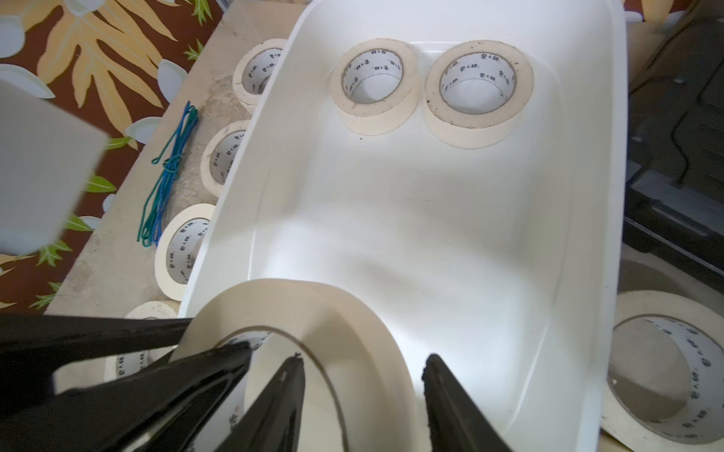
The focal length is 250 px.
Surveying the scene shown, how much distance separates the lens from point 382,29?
0.34 metres

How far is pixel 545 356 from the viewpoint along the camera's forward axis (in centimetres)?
20.1

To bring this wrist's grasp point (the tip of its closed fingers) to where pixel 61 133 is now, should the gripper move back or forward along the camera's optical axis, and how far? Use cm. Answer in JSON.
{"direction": "back", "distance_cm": 4.4}

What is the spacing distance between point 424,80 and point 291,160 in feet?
0.67

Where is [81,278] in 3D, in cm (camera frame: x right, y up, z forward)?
(-44.5, -7.9, 40.5)

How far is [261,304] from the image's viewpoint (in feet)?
0.36

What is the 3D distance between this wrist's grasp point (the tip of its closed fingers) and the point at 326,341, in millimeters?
17

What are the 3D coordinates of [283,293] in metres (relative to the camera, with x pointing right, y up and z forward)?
(-0.032, -0.027, 0.106)

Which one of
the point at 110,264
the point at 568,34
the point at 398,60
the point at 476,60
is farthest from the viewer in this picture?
the point at 110,264

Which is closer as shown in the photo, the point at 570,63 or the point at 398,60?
the point at 570,63

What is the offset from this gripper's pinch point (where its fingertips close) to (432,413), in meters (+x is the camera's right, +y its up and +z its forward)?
(0.024, -0.008, -0.011)

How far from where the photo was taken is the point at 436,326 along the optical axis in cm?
26.0

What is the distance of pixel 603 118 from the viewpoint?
20.1 centimetres

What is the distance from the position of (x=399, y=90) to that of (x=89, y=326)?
0.32 m

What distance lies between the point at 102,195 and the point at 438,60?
605mm

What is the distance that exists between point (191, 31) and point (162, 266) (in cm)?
46.5

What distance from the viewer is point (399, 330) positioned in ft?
0.88

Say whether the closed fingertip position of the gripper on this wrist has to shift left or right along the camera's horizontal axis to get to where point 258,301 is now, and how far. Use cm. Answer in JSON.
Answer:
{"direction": "left", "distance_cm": 4.4}

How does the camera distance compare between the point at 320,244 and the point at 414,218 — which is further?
the point at 320,244

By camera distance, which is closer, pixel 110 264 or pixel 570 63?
pixel 570 63

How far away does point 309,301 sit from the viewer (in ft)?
0.33

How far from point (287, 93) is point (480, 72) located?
24.0 cm

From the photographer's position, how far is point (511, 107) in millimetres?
267

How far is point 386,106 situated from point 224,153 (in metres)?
0.24

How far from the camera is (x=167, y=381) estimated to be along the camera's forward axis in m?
0.09

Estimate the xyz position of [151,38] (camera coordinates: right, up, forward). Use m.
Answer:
(-0.380, 0.317, 0.462)

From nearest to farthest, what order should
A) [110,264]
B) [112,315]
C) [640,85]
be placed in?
[640,85], [112,315], [110,264]
